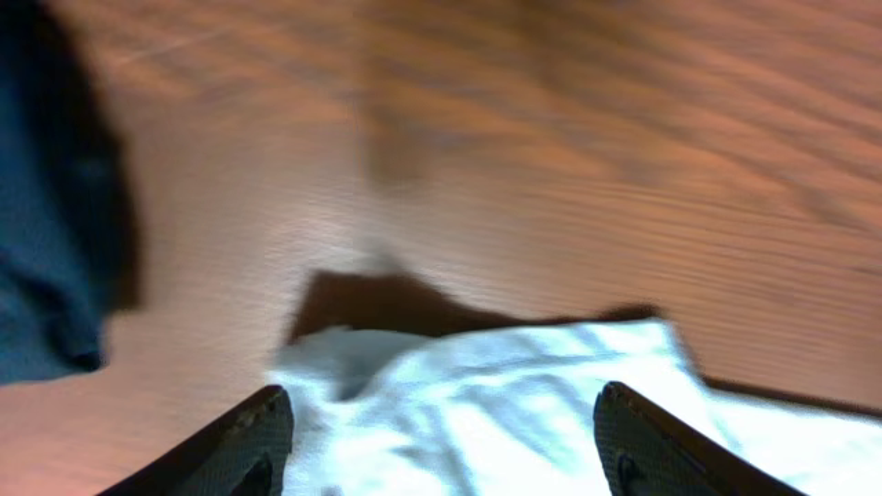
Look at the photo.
tool-frame up/down offset to the navy garment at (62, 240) (millimetres; use signs: + is down): -12
the cloth at (451, 415) depth from viewpoint (millimetres): 193
Image-frame vertical shift to point the fingers at the cloth at (451, 415): down
forward reach from the gripper tips to the navy garment (millimetres): 57
the cloth at (451, 415) lateral offset relative to the gripper (millimetres; count right as positive): 4
L/R offset from the jaws to the navy garment (millimetres; positive means right): -121
